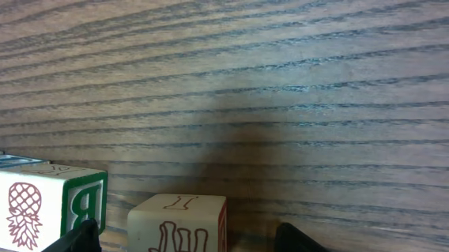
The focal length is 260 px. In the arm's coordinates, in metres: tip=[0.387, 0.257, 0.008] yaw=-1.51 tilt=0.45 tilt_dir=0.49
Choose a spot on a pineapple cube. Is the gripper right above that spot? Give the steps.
Pineapple cube: at (26, 210)
Going straight down, the gripper lands at: (193, 235)
Gap right in the picture ≈ -0.060 m
Gap up in the picture ≈ 0.009 m
Picture right, in the arm's axes = (cos(yaw), sin(yaw)) = (cos(-1.51), sin(-1.51)) = (0.061, -0.998)
Picture up, in the arm's axes = (-sin(yaw), cos(yaw)) = (0.998, 0.061)
Move = gap right · picture right + gap up · picture up = -0.060 · (0.061, -0.998) + 0.009 · (0.998, 0.061) = (0.005, 0.060) m
Goal = tip + move = (0.387, 0.257) + (0.005, 0.060) = (0.392, 0.317) m
Length of the move = √(0.005² + 0.060²) = 0.060 m
Lined up (within 0.02 m)? 0.060 ≥ 0.02, so no
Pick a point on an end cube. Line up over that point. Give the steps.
End cube: at (177, 237)
Going straight down, the gripper lands at: (193, 235)
Gap right in the picture ≈ -0.002 m
Gap up in the picture ≈ 0.004 m
Picture right, in the arm's axes = (cos(yaw), sin(yaw)) = (cos(-1.51), sin(-1.51)) = (0.061, -0.998)
Picture up, in the arm's axes = (-sin(yaw), cos(yaw)) = (0.998, 0.061)
Move = gap right · picture right + gap up · picture up = -0.002 · (0.061, -0.998) + 0.004 · (0.998, 0.061) = (0.004, 0.002) m
Goal = tip + move = (0.387, 0.257) + (0.004, 0.002) = (0.391, 0.259) m
Length of the move = √(0.004² + 0.002²) = 0.004 m
Already lined up (within 0.02 m)? 0.004 < 0.02, so yes
